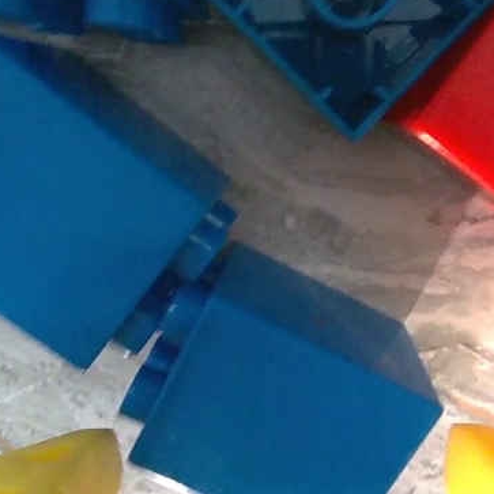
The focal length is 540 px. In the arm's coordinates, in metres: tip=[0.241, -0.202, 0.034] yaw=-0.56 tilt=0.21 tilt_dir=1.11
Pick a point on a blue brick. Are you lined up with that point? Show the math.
Blue brick: at (34, 185)
Spot straight below the gripper: (279, 456)
Offset right in the image ≈ -0.032 m
Offset up in the image ≈ 0.049 m
Image right, in the arm's axes = (cos(yaw), sin(yaw)) = (cos(-0.56), sin(-0.56)) = (0.847, -0.531)
Image up, in the arm's axes = (-sin(yaw), cos(yaw)) = (0.531, 0.847)
Move = offset right × image right + offset up × image up = -0.032 × (0.847, -0.531) + 0.049 × (0.531, 0.847) = (-0.001, 0.058) m
New position = tip + move = (0.241, -0.202) + (-0.001, 0.058) = (0.240, -0.144) m
Length of the move = √((-0.001)² + 0.058²) = 0.058 m
Lined up (within 0.02 m)? 0.058 ≥ 0.02, so no
